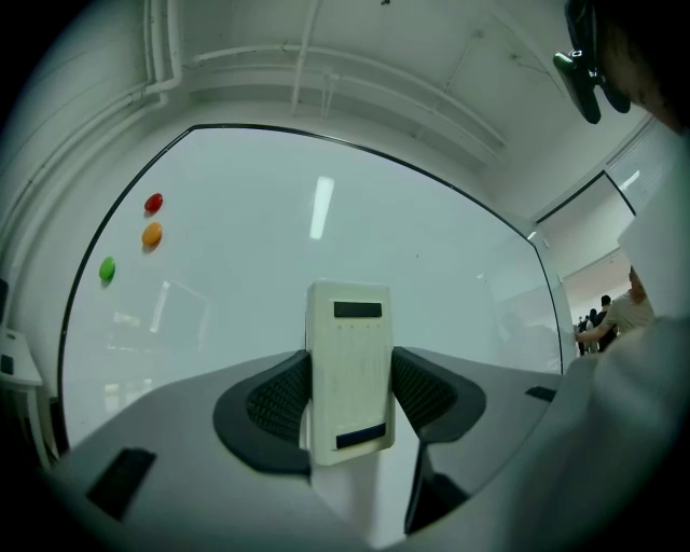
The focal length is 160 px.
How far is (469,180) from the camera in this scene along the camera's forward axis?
5.140 ft

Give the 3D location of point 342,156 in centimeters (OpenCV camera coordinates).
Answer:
(-0.9, -21.5, 26.1)

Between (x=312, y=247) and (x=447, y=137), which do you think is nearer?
(x=312, y=247)

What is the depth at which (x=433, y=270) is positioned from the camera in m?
0.212

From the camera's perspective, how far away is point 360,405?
3.04 inches

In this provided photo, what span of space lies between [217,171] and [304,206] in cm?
15.7

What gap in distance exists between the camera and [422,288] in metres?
0.194

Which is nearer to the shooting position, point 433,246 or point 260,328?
point 260,328

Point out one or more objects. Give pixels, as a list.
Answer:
- white ceiling (357, 74)

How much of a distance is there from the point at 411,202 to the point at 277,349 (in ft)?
0.951

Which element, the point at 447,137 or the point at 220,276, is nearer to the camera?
the point at 220,276

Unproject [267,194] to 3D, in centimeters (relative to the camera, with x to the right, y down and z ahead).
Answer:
(-10.3, -10.3, 18.7)

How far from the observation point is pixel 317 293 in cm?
9.3

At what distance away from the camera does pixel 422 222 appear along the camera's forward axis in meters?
0.245

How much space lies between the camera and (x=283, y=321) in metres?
0.139

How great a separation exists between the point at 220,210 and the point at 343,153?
0.235 metres

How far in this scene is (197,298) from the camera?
4.83 inches

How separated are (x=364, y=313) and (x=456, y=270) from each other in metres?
0.210
